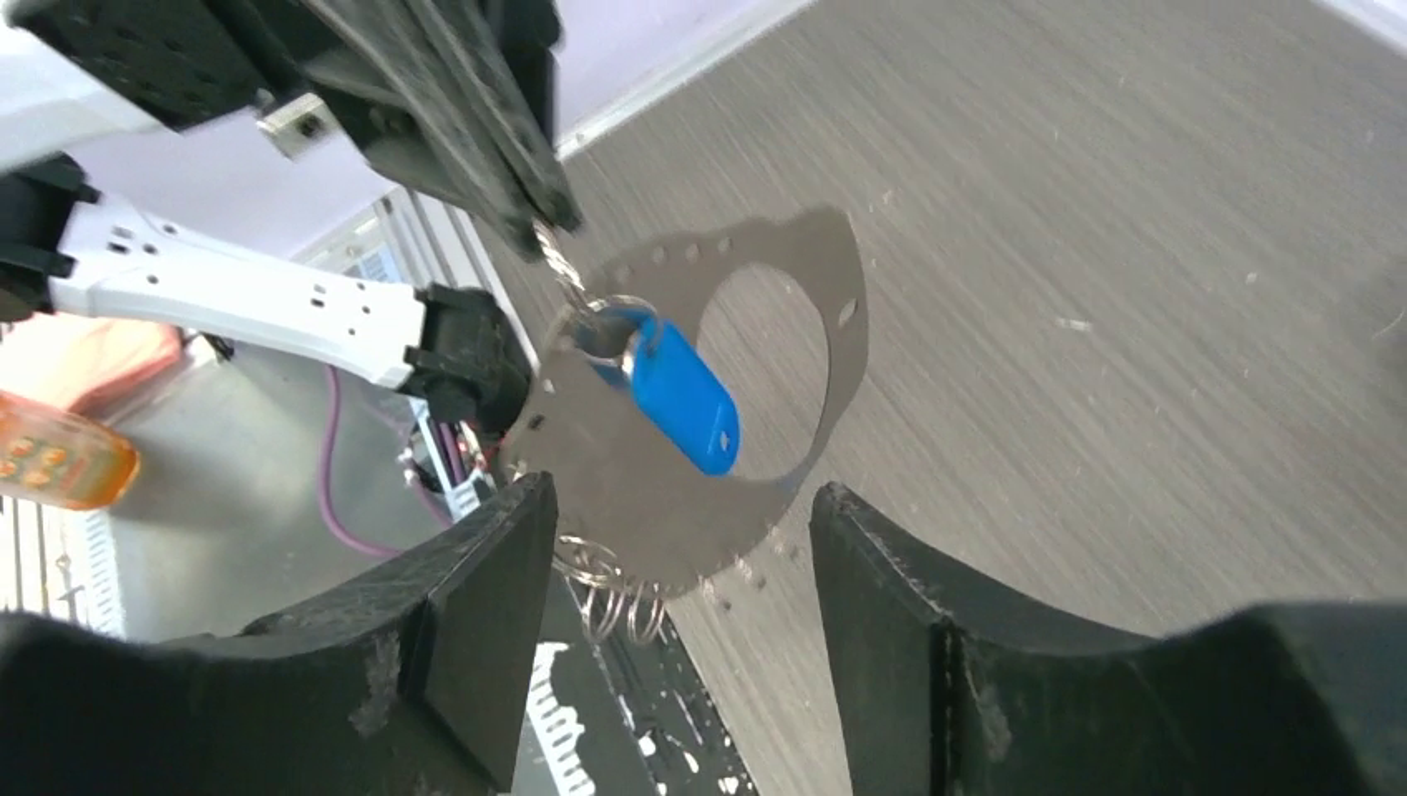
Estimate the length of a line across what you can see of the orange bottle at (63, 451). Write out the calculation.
Physical size: about 8.3 cm
Edge pixels: (48, 503), (74, 415)
Size in the image = sqrt((74 - 48)^2 + (503 - 415)^2) = 92 px
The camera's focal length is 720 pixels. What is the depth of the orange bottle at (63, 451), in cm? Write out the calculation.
Distance = focal length * physical size / size in the image = 720 * 8.3 / 92 = 65.0 cm
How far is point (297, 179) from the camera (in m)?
0.72
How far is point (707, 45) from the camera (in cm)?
73.9
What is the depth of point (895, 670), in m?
0.09
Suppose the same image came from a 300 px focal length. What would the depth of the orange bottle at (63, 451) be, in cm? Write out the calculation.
Distance = focal length * physical size / size in the image = 300 * 8.3 / 92 = 27.1 cm
